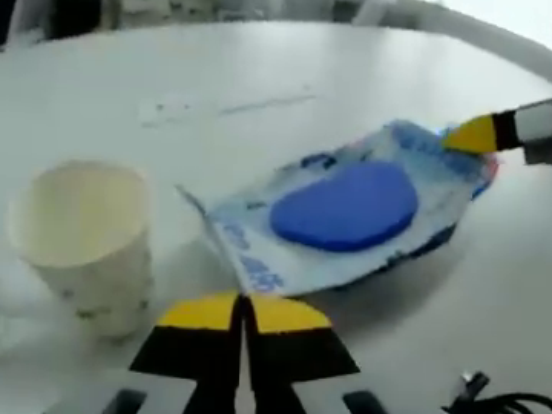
Estimate how far from the lens point (169,161) is.
1) 288 mm
2) 460 mm

1)

Estimate how far from the lens the paper cup at (89,238) is.
1) 570 mm
2) 126 mm
3) 208 mm
4) 344 mm

2)

Estimate how far from the lens point (515,98) is.
1) 680 mm
2) 127 mm
3) 388 mm
4) 222 mm

1)

Estimate how far from the lens point (434,126) is.
1) 1833 mm
2) 3782 mm
3) 888 mm
4) 430 mm

4)

Estimate how far from the lens point (8,66) is.
1) 476 mm
2) 227 mm

1)

Estimate how far from the lens the white table at (350,74) is.
1) 569 mm
2) 1585 mm
3) 950 mm
4) 341 mm

1)

